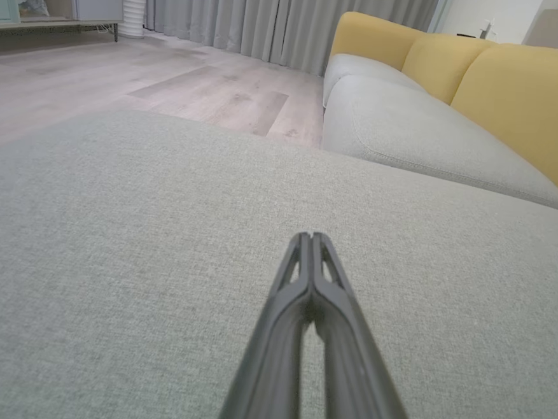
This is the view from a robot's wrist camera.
So how far is the spot at pixel (x=316, y=418) from the spot at pixel (x=40, y=233)? (in cm) Roughly is fine. Digits only.
=> 21
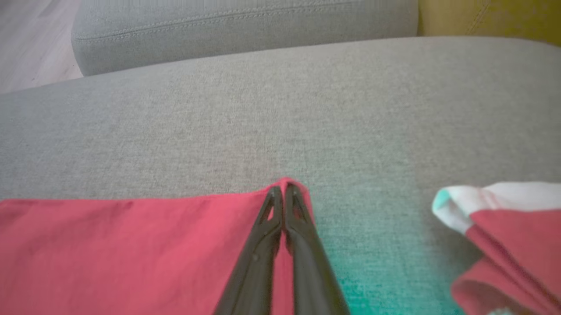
So how far is the spot at pixel (x=229, y=107) from the spot at pixel (x=414, y=56)? (in cm) Roughly is fine. Digits only.
=> 15
